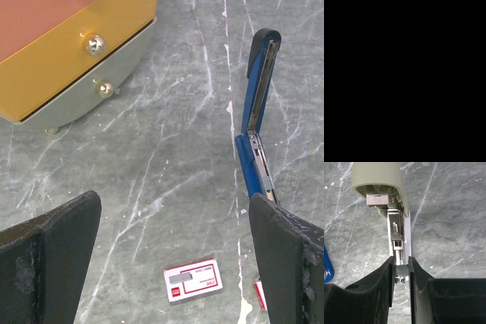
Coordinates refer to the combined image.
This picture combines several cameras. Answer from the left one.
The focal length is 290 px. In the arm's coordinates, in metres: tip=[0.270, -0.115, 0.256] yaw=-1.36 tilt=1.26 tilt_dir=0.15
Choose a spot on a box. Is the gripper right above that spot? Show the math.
Box: pixel (192, 281)
Spot straight below the gripper: (147, 245)
Error right in the picture ~ 0.058 m
Error up in the picture ~ -0.044 m
Picture right, in the arm's axes = (cos(yaw), sin(yaw)) = (cos(-1.36), sin(-1.36)) = (0.209, -0.978)
Picture up, in the arm's axes = (-sin(yaw), cos(yaw)) = (0.978, 0.209)
Move = error right * picture right + error up * picture up = 0.058 * (0.209, -0.978) + (-0.044) * (0.978, 0.209) = (-0.031, -0.066) m
New position = tip + move = (0.270, -0.115) + (-0.031, -0.066) = (0.239, -0.181) m
Length of the move = sqrt((-0.031)**2 + (-0.066)**2) = 0.073 m
Lined up (within 0.02 m)? 0.073 >= 0.02, so no
